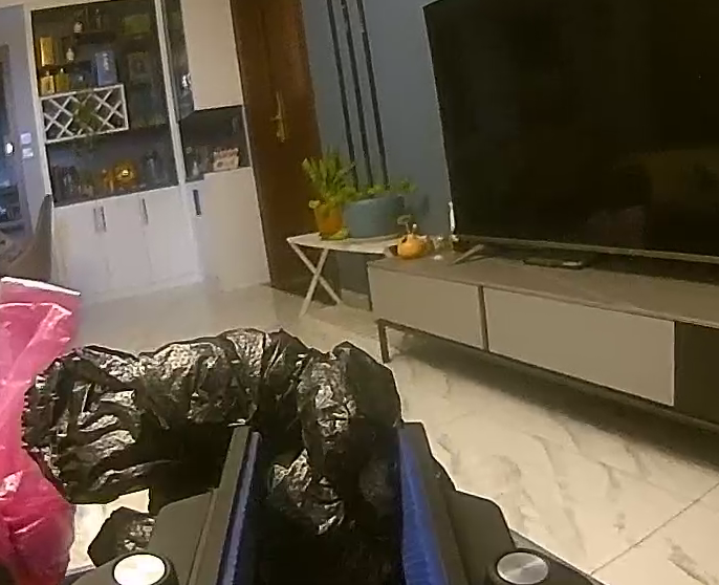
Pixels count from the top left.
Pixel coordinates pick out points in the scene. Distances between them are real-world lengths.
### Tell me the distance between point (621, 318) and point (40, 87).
4.57 meters

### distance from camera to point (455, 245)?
2.36 meters

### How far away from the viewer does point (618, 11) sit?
1.41 meters

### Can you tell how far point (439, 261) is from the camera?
2.21 meters

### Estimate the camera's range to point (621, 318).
1.35 meters

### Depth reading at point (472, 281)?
1.85 meters

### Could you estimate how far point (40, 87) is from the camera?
4.37 meters

